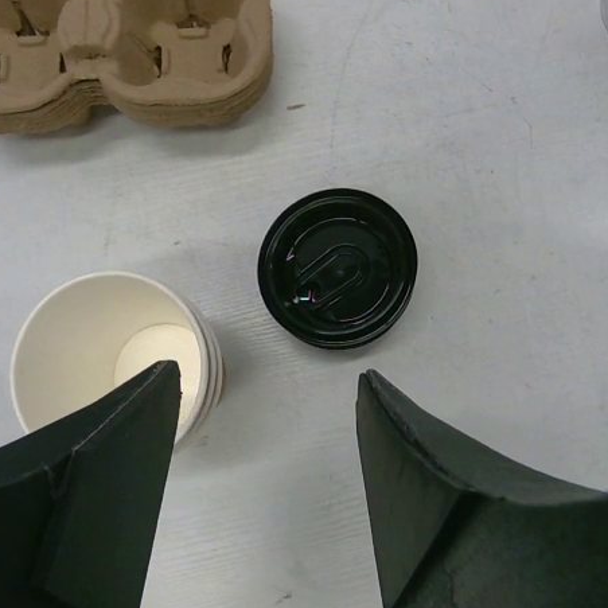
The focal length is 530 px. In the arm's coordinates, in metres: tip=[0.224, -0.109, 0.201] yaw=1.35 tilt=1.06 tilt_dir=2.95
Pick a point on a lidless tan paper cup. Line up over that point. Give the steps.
Lidless tan paper cup: pixel (105, 324)
Where the gripper would land: (293, 394)
Gap right in the image ≈ -0.097 m
Gap up in the image ≈ 0.034 m
Image right, in the arm's axes = (cos(yaw), sin(yaw)) = (cos(1.35), sin(1.35)) = (0.219, 0.976)
Image up, in the arm's axes = (-sin(yaw), cos(yaw)) = (-0.976, 0.219)
Move = gap right * image right + gap up * image up = -0.097 * (0.219, 0.976) + 0.034 * (-0.976, 0.219) = (-0.054, -0.087) m
New position = tip + move = (0.224, -0.109) + (-0.054, -0.087) = (0.170, -0.196) m
Length of the move = sqrt((-0.054)^2 + (-0.087)^2) = 0.102 m
Lined up already (within 0.02 m)? 0.102 >= 0.02, so no
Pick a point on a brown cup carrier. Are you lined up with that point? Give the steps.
Brown cup carrier: pixel (12, 61)
Where the gripper would land: (293, 394)
Gap right in the image ≈ -0.187 m
Gap up in the image ≈ 0.215 m
Image right, in the arm's axes = (cos(yaw), sin(yaw)) = (cos(1.35), sin(1.35)) = (0.219, 0.976)
Image up, in the arm's axes = (-sin(yaw), cos(yaw)) = (-0.976, 0.219)
Move = gap right * image right + gap up * image up = -0.187 * (0.219, 0.976) + 0.215 * (-0.976, 0.219) = (-0.251, -0.135) m
New position = tip + move = (0.224, -0.109) + (-0.251, -0.135) = (-0.027, -0.244) m
Length of the move = sqrt((-0.251)^2 + (-0.135)^2) = 0.285 m
Lined up (within 0.02 m)? 0.285 >= 0.02, so no
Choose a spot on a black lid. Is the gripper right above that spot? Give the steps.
Black lid: pixel (338, 256)
Where the gripper would land: (293, 394)
Gap right in the image ≈ 0.027 m
Gap up in the image ≈ 0.079 m
Image right, in the arm's axes = (cos(yaw), sin(yaw)) = (cos(1.35), sin(1.35)) = (0.219, 0.976)
Image up, in the arm's axes = (-sin(yaw), cos(yaw)) = (-0.976, 0.219)
Move = gap right * image right + gap up * image up = 0.027 * (0.219, 0.976) + 0.079 * (-0.976, 0.219) = (-0.071, 0.044) m
New position = tip + move = (0.224, -0.109) + (-0.071, 0.044) = (0.153, -0.065) m
Length of the move = sqrt((-0.071)^2 + 0.044^2) = 0.084 m
Lined up (within 0.02 m)? 0.084 >= 0.02, so no
